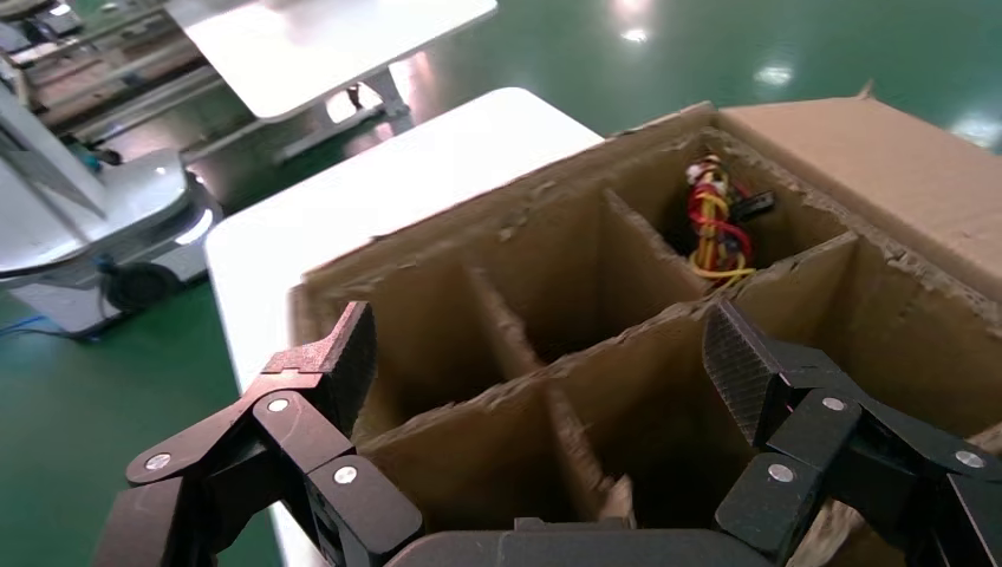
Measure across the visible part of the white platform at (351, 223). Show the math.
True size: about 59.0 cm
Edges: (221, 314), (534, 96)
Size in the image = sqrt((534 - 221)^2 + (314 - 96)^2) = 381 px
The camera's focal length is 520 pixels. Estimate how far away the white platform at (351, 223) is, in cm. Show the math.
Distance = focal length * true size / size in the image = 520 * 59.0 / 381 = 80.5 cm
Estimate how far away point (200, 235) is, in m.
1.59
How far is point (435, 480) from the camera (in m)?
0.23
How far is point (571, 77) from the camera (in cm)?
212.7
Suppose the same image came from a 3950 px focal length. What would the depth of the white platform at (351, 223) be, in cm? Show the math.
Distance = focal length * true size / size in the image = 3950 * 59.0 / 381 = 611.7 cm
